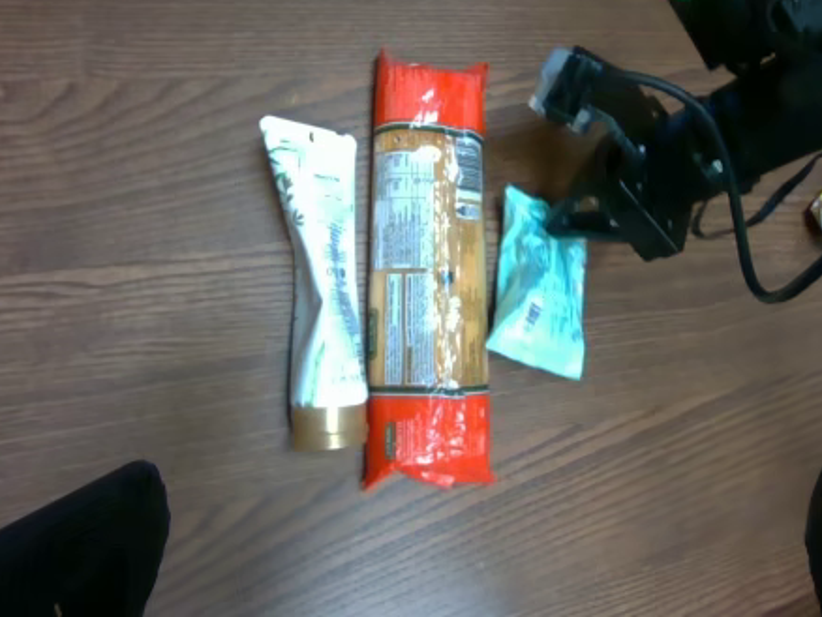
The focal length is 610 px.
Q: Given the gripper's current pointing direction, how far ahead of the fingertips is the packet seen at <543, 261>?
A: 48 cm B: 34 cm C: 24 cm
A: B: 34 cm
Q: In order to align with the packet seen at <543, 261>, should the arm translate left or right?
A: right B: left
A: A: right
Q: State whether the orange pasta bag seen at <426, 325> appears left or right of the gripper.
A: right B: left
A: B: left
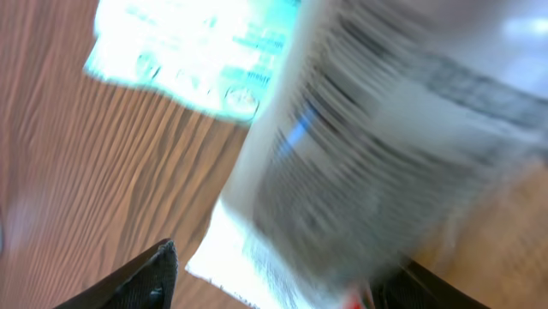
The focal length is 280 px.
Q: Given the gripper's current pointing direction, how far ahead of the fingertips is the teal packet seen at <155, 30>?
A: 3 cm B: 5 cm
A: A: 3 cm
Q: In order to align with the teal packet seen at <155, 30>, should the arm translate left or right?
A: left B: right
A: A: left
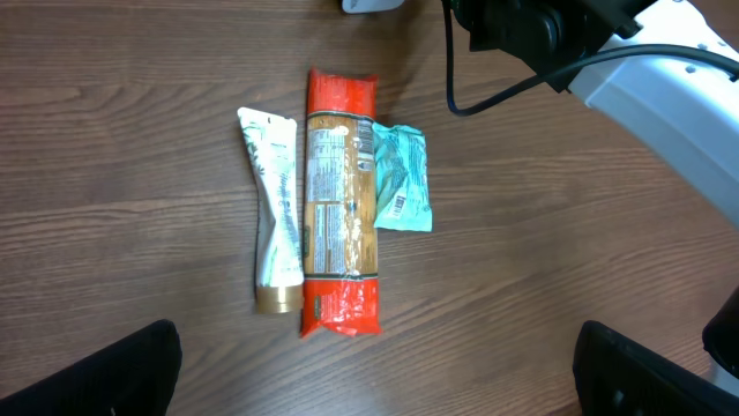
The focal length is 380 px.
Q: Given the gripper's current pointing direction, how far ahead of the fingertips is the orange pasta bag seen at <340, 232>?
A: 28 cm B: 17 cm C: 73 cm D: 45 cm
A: A: 28 cm
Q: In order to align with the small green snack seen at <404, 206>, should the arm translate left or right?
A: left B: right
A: B: right
